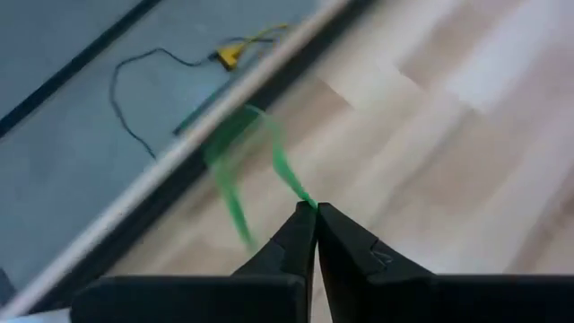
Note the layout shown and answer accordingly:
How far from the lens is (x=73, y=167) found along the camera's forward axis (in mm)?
1236

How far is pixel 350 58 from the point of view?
0.266 meters

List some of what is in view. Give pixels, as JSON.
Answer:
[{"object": "green rubber band", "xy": [235, 161]}]

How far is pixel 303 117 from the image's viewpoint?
0.848 ft

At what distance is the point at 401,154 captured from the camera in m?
0.245

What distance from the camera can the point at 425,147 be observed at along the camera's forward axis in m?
0.244

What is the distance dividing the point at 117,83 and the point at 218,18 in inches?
21.25

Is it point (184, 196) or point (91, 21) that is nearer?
point (184, 196)

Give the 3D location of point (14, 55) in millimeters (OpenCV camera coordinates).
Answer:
(-1304, -517, 1366)

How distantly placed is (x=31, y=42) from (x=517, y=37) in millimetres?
1868

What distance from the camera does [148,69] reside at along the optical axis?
1292 mm

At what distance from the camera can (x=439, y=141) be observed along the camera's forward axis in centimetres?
24.4

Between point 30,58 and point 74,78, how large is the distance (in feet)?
0.834

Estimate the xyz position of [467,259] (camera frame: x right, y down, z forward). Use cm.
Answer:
(13.9, 7.4, 22.4)

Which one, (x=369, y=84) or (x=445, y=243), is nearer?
(x=445, y=243)

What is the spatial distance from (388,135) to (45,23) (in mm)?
1813

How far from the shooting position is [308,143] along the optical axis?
0.254m

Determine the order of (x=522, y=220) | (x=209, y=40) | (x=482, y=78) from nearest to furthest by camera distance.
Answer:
(x=522, y=220) < (x=482, y=78) < (x=209, y=40)
